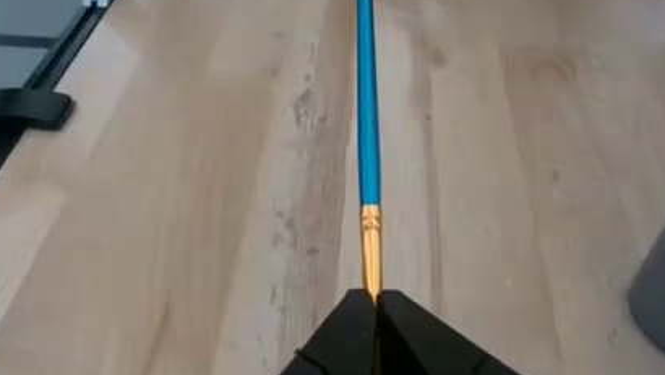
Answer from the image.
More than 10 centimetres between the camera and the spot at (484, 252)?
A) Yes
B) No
A

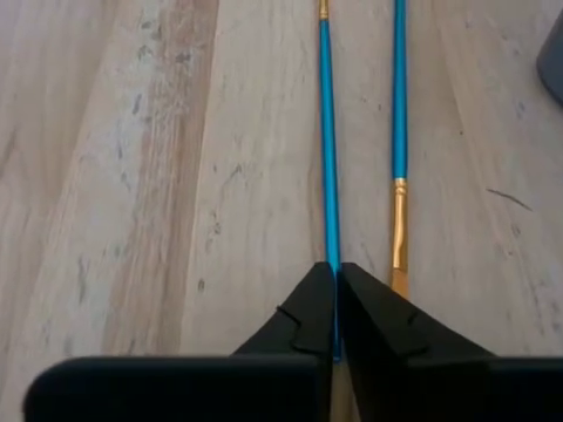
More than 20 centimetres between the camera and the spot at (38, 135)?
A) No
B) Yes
A

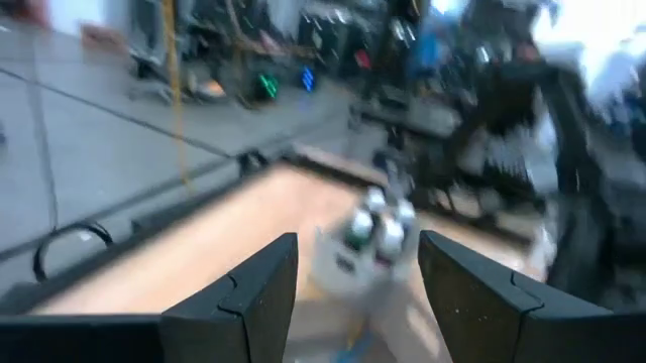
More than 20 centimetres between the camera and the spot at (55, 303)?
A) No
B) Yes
B

